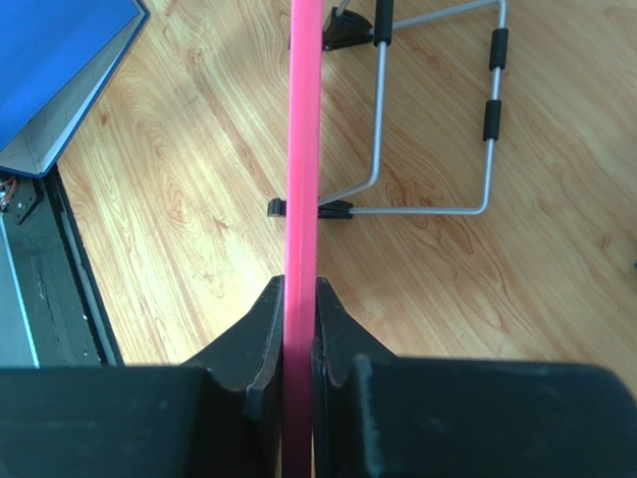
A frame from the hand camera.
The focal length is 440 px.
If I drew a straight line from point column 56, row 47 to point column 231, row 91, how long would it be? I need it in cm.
Close to 30cm.
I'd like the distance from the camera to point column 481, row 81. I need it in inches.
Roughly 12in from the viewpoint.
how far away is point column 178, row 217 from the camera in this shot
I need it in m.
0.46m from the camera.
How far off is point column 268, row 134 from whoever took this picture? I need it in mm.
Roughly 411mm from the viewpoint.
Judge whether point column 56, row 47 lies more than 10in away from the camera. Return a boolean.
true
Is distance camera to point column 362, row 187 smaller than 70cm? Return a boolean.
true
